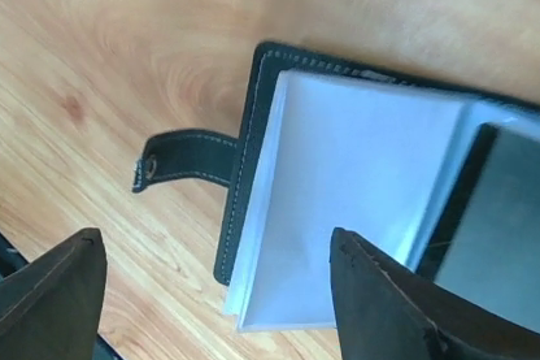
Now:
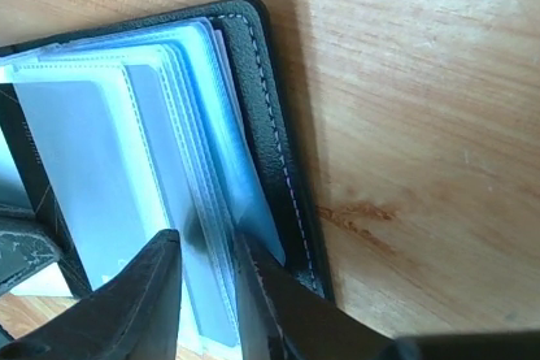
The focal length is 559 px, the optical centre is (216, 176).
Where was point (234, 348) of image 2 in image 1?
out of view
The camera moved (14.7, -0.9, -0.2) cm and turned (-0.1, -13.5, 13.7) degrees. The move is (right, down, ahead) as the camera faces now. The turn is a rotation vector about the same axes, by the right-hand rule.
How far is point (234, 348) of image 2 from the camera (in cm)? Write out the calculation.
Match in image 1: out of view, so can't triangulate
Depth by eye ≈ 16.1 cm
